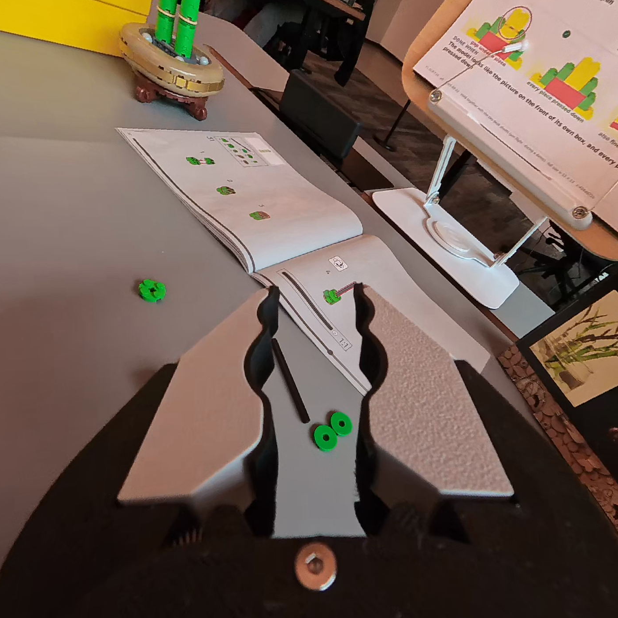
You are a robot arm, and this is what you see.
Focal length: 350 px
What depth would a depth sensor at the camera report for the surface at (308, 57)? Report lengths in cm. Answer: About 396.9 cm
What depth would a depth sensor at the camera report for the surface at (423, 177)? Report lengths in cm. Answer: About 310.5 cm
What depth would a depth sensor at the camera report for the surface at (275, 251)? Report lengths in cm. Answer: About 30.9 cm
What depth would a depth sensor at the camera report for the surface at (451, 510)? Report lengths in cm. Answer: About 6.0 cm
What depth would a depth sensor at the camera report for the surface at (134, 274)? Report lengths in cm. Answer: About 24.0 cm
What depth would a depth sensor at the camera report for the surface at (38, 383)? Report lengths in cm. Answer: About 17.5 cm
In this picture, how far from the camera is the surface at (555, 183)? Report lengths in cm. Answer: About 33.1 cm
